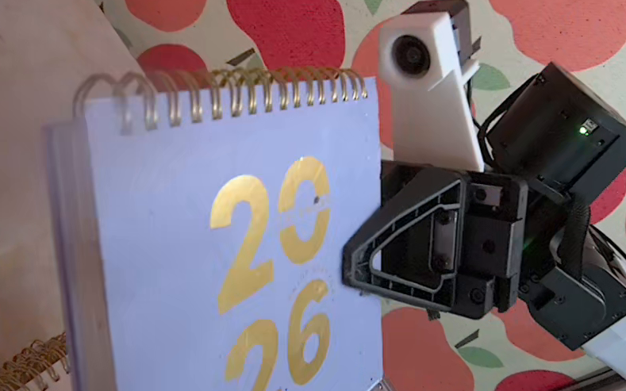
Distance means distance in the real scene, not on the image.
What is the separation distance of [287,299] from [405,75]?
0.12 meters

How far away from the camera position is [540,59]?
0.65 meters

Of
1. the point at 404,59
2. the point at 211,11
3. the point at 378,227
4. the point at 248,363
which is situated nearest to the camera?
the point at 248,363

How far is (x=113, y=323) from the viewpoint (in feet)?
0.39

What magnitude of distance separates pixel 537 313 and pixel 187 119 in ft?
0.88

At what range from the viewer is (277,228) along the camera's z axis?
0.561ft

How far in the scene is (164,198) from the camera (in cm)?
12.7

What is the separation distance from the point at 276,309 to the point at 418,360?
28.02 inches

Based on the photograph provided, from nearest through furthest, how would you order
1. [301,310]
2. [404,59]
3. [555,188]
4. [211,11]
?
[301,310] → [404,59] → [555,188] → [211,11]

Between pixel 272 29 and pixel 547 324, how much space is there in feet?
1.70

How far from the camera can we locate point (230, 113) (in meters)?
0.14

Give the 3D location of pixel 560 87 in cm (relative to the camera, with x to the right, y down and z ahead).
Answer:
(14.2, -5.9, 30.8)

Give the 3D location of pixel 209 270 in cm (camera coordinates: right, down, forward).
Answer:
(-2.8, 1.9, 14.4)

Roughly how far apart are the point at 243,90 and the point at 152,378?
74 millimetres

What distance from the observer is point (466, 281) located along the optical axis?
0.821 ft

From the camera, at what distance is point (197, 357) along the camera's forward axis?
14.4cm

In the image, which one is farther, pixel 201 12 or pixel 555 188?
pixel 201 12

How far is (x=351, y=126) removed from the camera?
20.4cm

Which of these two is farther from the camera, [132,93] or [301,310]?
[301,310]

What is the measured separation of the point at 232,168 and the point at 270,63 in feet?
1.99

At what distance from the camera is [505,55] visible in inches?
25.94

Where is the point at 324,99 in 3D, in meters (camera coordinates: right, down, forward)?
(0.003, -0.032, 0.185)

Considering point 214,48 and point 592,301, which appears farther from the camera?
point 214,48
